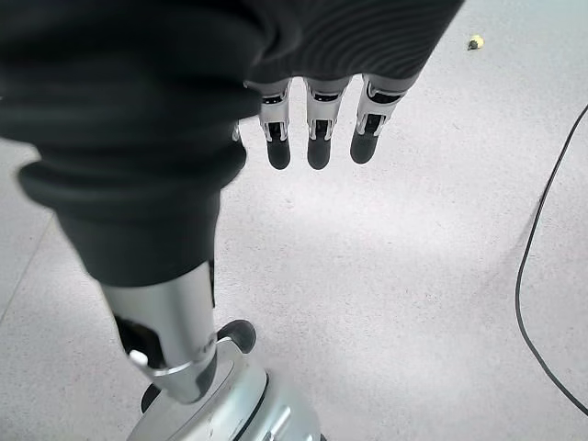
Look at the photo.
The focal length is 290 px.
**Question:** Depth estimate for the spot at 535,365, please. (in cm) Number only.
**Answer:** 50.9

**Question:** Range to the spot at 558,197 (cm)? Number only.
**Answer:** 60.3

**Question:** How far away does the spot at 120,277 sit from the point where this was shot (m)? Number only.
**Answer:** 0.063

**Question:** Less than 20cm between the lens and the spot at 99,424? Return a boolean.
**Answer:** false

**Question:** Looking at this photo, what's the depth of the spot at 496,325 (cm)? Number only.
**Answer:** 53.0

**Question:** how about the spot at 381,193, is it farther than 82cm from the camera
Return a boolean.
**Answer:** false

